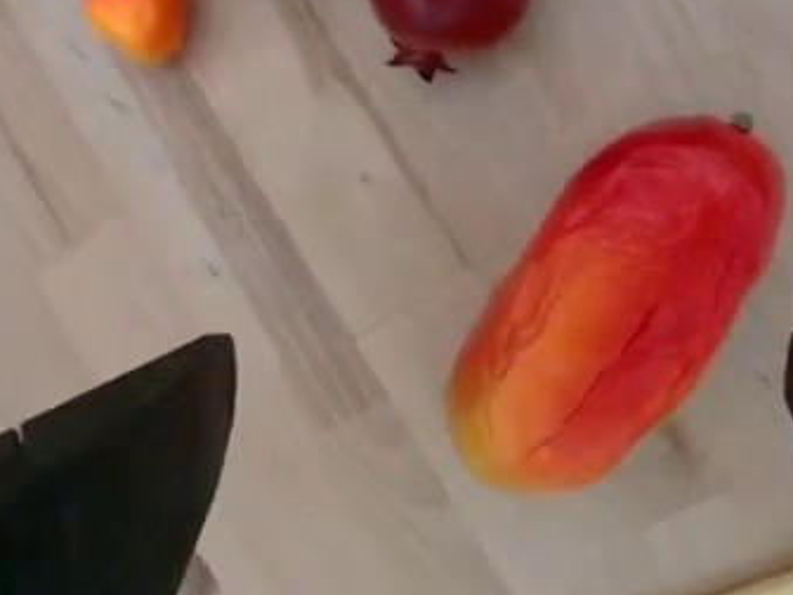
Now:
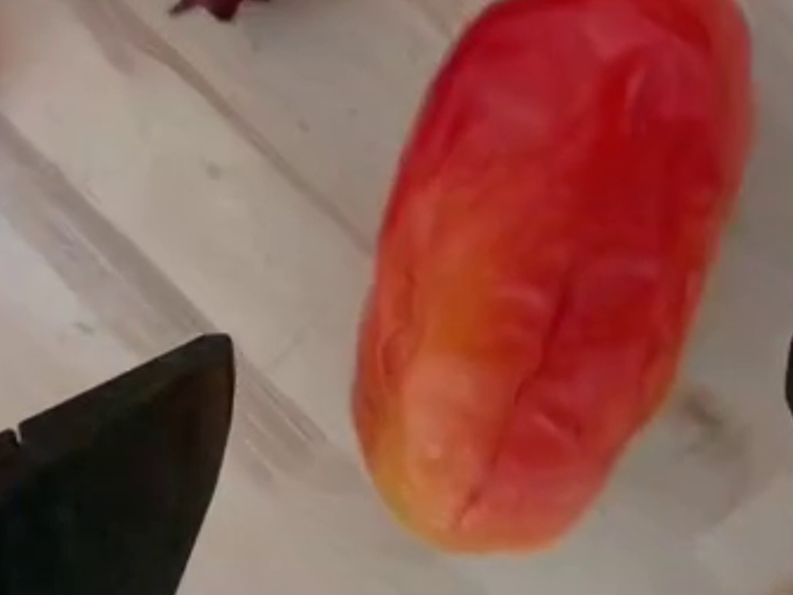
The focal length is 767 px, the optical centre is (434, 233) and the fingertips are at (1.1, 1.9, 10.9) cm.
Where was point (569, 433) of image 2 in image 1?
[624, 409]
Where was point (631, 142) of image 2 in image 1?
[712, 242]
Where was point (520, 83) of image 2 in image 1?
[654, 188]
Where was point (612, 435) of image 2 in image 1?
[647, 418]
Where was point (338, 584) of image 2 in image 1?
[357, 518]
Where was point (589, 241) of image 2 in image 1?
[671, 292]
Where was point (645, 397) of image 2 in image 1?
[673, 398]
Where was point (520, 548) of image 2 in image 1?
[558, 488]
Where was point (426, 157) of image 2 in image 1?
[574, 214]
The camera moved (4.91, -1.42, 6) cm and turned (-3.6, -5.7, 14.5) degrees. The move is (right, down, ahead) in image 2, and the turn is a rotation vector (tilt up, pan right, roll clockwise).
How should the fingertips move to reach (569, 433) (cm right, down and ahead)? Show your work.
Same point in image 1: (624, 409)
Lens distortion: small
With the camera's turn undone = (624, 409) rotated by (3.6, 5.7, -14.5) degrees = (737, 300)
Shift in x = 737 - 569 = 168 px
Pixels from centre = 737 - 434 = 303 px
Depth = (focal length × move right - pixels from centre × move ahead) / shift = (767 × 4.91 - 303 × 6) / 168 = (3765.97 - 1818) / 168 = 1947.97 / 168 = 11.6 cm
Right of the camera = (x - centre x) × depth / focal length = (569 - 434) × 11.6 / 767 = 2.0 cm
Down from the camera = (y - centre y) × depth / focal length = (433 - 233) × 11.6 / 767 = 3.0 cm
From the fingertips = (right, down, depth) - fingertips = (2.0, 3.0, 11.6) - (1.1, 1.9, 10.9) = (0.9, 1.1, 0.7) cm
Between the fingers? maybe
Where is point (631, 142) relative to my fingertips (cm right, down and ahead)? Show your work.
Same point in image 1: (712, 242)
Lens distortion: small
With the camera's turn undone = (712, 242) rotated by (3.6, 5.7, -14.5) degrees = (789, 110)
Shift in x = 789 - 631 = 158 px
Pixels from centre = 789 - 434 = 355 px
Depth = (focal length × move right - pixels from centre × move ahead) / shift = (767 × 4.91 - 355 × 6) / 158 = (3765.97 - 2130) / 158 = 1635.97 / 158 = 10.4 cm
Right of the camera = (x - centre x) × depth / focal length = (631 - 434) × 10.4 / 767 = 2.7 cm
Down from the camera = (y - centre y) × depth / focal length = (142 - 233) × 10.4 / 767 = -1.2 cm
From the fingertips = (right, down, depth) - fingertips = (2.7, -1.2, 10.4) - (1.1, 1.9, 10.9) = (1.6, -3.1, -0.5) cm
Between the fingers? no
